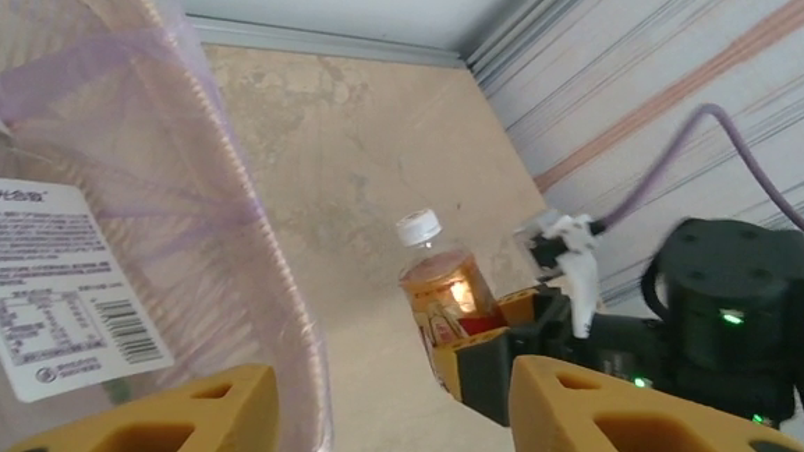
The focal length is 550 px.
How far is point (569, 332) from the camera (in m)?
0.33
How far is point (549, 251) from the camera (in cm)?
34.1
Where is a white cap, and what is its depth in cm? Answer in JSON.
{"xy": [415, 228], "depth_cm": 44.1}
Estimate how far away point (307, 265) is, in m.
0.54
